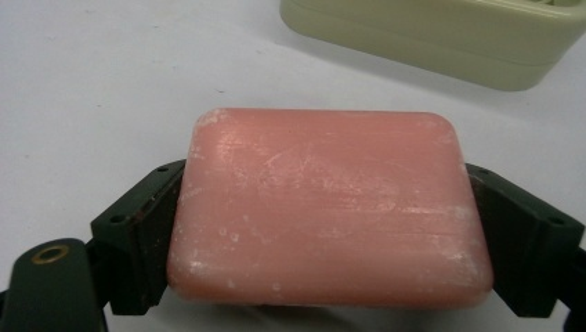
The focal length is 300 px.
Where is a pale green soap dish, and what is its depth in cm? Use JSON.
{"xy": [494, 43], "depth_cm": 11.2}
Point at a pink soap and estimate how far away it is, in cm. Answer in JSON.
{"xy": [326, 217], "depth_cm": 6.5}
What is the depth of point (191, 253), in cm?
6.3
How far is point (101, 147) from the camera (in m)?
0.113
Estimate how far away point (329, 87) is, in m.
0.126
